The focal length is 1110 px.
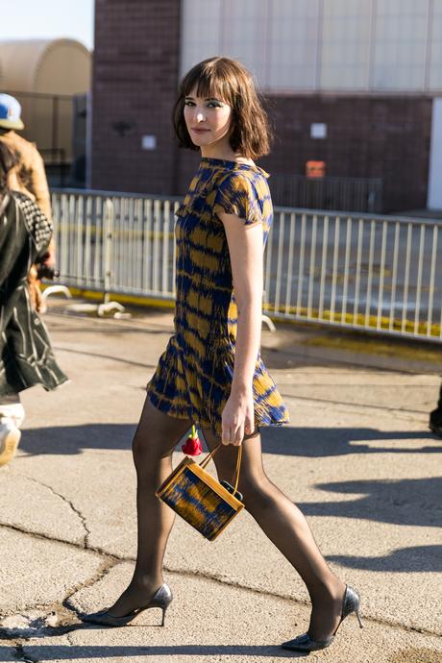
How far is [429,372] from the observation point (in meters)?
8.73

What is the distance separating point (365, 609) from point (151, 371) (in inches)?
173

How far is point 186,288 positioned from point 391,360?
5764 mm

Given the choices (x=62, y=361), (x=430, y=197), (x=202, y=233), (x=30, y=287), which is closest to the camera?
(x=202, y=233)

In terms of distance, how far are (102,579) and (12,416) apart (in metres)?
1.35

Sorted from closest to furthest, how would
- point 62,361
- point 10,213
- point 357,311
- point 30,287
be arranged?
1. point 10,213
2. point 30,287
3. point 62,361
4. point 357,311

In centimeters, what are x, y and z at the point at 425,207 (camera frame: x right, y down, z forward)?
(480, -293, 2603)

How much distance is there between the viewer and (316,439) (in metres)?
6.57

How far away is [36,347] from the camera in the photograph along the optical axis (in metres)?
5.38

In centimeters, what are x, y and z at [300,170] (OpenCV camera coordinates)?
(195, -396, 2719)

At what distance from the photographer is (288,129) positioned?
1078 inches

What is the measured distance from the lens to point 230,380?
3.53 meters

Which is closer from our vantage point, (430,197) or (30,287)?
(30,287)

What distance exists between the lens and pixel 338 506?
5.35 metres

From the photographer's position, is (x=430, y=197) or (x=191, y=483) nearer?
(x=191, y=483)

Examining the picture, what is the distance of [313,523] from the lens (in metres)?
5.09

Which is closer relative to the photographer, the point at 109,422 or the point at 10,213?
the point at 10,213

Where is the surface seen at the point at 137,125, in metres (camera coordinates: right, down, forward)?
(-2.19, -5.43, 29.16)

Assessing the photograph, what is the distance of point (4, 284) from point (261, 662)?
2.28 m

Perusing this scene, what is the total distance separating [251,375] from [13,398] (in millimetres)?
2309

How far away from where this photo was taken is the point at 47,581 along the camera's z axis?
429 cm

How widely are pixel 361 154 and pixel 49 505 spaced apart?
22.3 m

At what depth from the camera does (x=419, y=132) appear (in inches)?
1017
